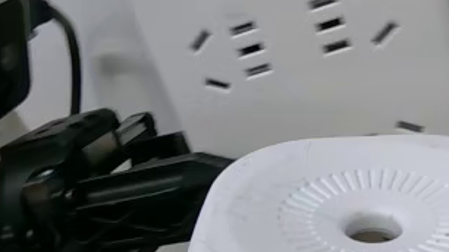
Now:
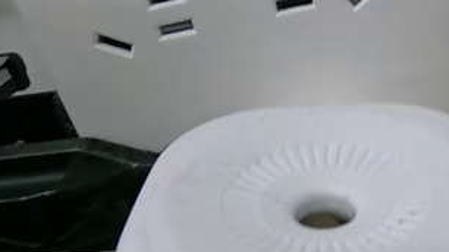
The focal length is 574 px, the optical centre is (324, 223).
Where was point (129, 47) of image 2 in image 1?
[228, 86]
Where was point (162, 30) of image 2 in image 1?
[249, 72]
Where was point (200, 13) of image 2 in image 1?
[274, 58]
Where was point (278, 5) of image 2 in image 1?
[326, 48]
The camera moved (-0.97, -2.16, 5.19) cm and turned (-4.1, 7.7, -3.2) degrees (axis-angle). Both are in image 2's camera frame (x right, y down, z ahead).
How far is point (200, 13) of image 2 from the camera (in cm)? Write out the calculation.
In image 1: (274, 58)
Lens distortion: small
Without the rotation = (274, 58) rotated by (4.1, -7.7, 3.2) degrees = (204, 4)
Disparity in y = 4 - 13 = -9 px, too small to triangulate
Depth ~ 11.6 cm
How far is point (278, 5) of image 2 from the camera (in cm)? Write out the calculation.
In image 1: (326, 48)
Lens distortion: small
Without the rotation = (326, 48) rotated by (4.1, -7.7, 3.2) degrees = (259, -1)
Disparity in x = 259 - 278 = -19 px
Pixels from centre = 259 - 324 = -65 px
Depth = (focal length * move right - pixels from centre * move ahead) / disparity = (574 * (-0.97) - (-65) * 5.19) / (-19) = (-556.78 - (-337.35)) / (-19) = -219.43 / (-19) = 11.5 cm
